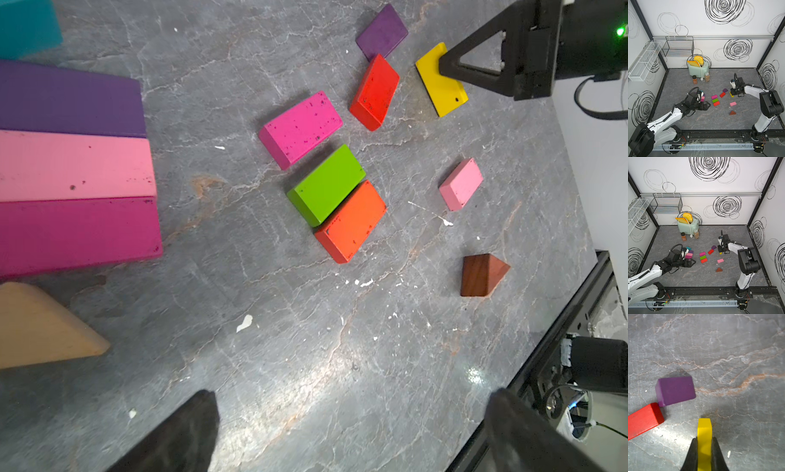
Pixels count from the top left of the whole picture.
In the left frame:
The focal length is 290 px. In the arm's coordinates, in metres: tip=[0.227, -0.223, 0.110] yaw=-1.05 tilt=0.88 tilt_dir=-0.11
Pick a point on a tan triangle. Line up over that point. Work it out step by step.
Tan triangle: pixel (16, 330)
Where the gripper would land: (253, 355)
Gap right in the image ~ -0.096 m
Gap up in the image ~ 0.021 m
Image right, in the arm's axes = (cos(yaw), sin(yaw)) = (cos(-1.05), sin(-1.05)) = (0.498, -0.867)
Image up, in the arm's axes = (-sin(yaw), cos(yaw)) = (0.867, 0.498)
Move = gap right * image right + gap up * image up = -0.096 * (0.498, -0.867) + 0.021 * (0.867, 0.498) = (-0.030, 0.094) m
Target = tip + move = (0.227, -0.223) + (-0.030, 0.094) = (0.197, -0.129) m
Length of the move = sqrt((-0.030)**2 + 0.094**2) = 0.099 m
Lined up before moving (within 0.02 m)? 0.099 >= 0.02, so no
